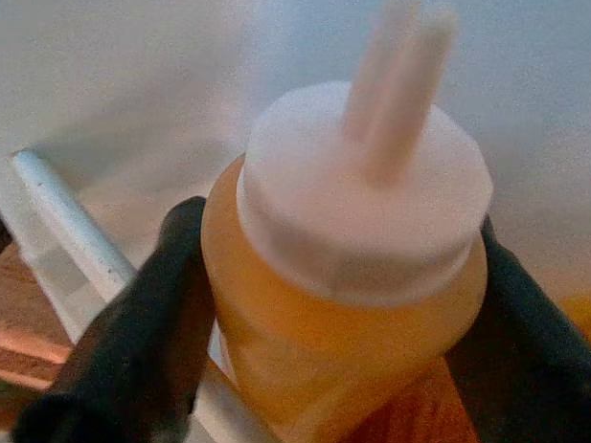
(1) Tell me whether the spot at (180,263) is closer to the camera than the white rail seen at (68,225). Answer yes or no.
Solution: yes
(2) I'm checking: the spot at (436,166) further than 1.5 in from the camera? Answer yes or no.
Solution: yes
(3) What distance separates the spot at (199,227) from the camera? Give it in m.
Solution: about 0.073 m
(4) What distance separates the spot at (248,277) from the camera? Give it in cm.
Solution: about 6.0 cm
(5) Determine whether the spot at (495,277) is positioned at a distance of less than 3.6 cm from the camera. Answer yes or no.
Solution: no
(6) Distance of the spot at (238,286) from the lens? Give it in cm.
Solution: about 6.1 cm
